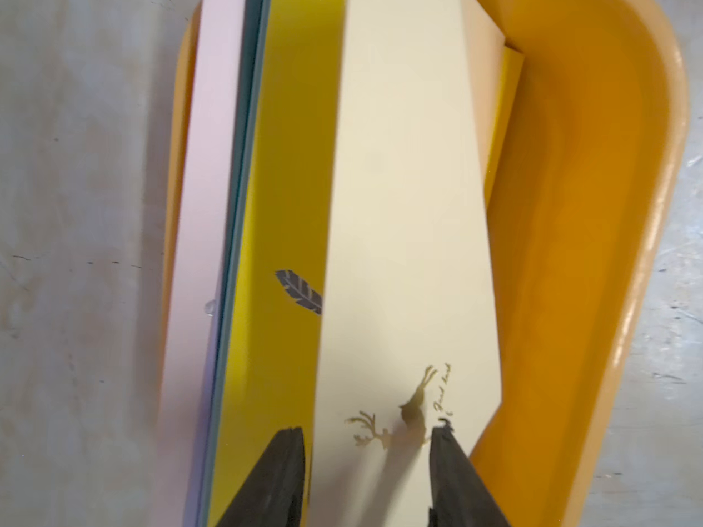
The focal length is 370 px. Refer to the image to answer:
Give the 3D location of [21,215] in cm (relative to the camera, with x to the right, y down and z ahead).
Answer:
(-20.4, -2.8, 23.2)

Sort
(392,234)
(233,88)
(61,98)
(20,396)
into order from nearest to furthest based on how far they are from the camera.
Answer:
(392,234) < (233,88) < (61,98) < (20,396)

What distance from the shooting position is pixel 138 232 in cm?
21.9

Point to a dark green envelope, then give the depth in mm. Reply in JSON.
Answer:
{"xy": [251, 94], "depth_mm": 114}

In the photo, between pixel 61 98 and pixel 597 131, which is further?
pixel 61 98

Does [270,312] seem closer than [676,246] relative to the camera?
Yes

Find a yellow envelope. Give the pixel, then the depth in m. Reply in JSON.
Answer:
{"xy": [287, 181], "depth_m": 0.117}

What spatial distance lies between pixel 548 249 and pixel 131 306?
232mm

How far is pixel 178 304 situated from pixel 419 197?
9.7 centimetres

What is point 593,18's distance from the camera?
0.373 feet

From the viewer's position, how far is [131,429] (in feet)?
0.809

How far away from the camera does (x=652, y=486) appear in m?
0.194

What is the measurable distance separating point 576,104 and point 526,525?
16.4 centimetres

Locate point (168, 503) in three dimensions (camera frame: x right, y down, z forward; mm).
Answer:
(-72, 88, 153)

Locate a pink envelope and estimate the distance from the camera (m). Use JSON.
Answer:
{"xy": [200, 153], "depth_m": 0.122}

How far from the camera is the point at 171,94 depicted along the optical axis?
20.0cm

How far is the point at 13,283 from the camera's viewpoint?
0.243 metres

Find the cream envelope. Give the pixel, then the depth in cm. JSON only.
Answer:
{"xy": [402, 210], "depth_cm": 8.1}

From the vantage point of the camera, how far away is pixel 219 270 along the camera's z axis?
0.430 ft

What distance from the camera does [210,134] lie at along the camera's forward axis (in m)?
0.120

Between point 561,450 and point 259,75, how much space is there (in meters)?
0.161
